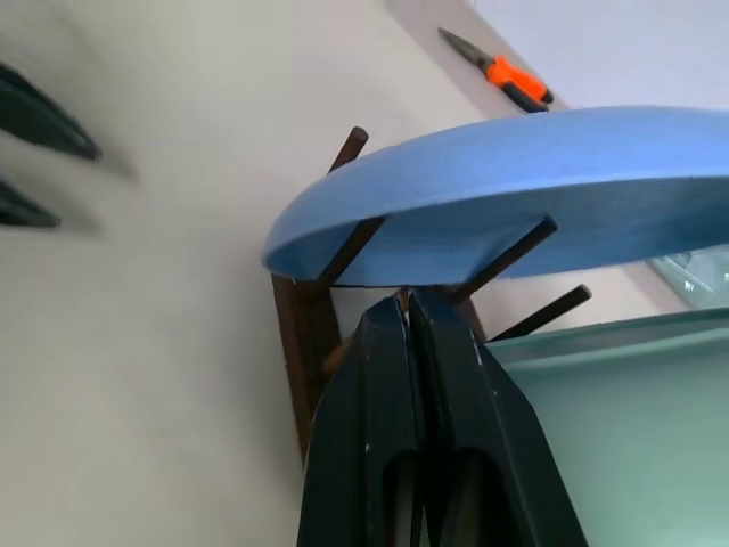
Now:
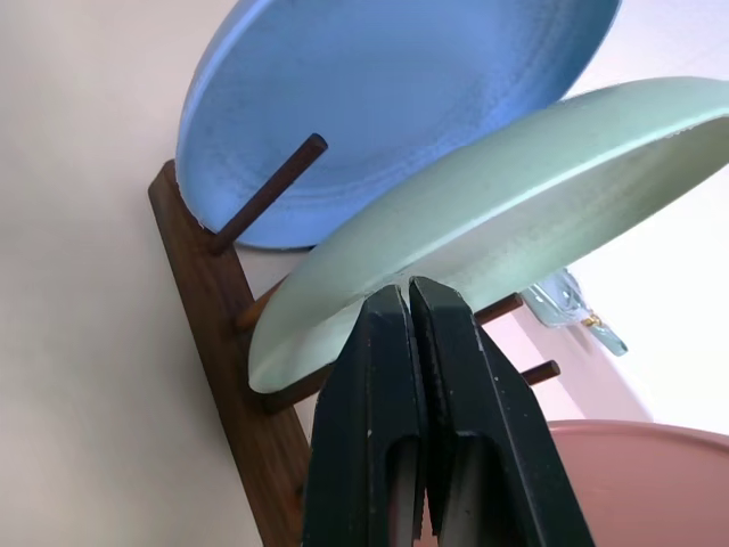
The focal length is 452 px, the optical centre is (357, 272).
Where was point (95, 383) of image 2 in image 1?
[257, 387]
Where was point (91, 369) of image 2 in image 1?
[254, 376]
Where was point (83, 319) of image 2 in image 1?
[245, 337]
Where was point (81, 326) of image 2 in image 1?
[244, 342]
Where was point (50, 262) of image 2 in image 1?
[219, 294]
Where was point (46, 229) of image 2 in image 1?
[214, 268]
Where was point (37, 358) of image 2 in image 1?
[217, 369]
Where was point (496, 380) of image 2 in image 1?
on the gripper
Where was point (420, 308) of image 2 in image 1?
on the gripper
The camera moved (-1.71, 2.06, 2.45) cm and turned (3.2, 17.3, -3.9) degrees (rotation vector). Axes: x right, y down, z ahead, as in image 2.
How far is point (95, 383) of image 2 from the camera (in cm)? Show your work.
In image 1: (257, 387)
Lens distortion: small
Without the rotation = (257, 387) rotated by (-3.2, -17.3, 3.9) degrees = (85, 418)
Shift in y = 418 - 383 = 35 px
Pixels from centre = 418 - 272 = 146 px
Depth = (focal length * move down - pixels from centre * move ahead) / shift = (452 * 2.06 - 146 * 2.45) / 35 = (931.12 - 357.7) / 35 = 573.42 / 35 = 16.4 cm
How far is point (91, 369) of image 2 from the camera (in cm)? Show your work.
In image 1: (254, 376)
Lens distortion: small
Without the rotation = (254, 376) rotated by (-3.2, -17.3, 3.9) degrees = (82, 405)
Shift in y = 405 - 369 = 36 px
Pixels from centre = 405 - 272 = 133 px
Depth = (focal length * move down - pixels from centre * move ahead) / shift = (452 * 2.06 - 133 * 2.45) / 36 = (931.12 - 325.85) / 36 = 605.27 / 36 = 16.8 cm
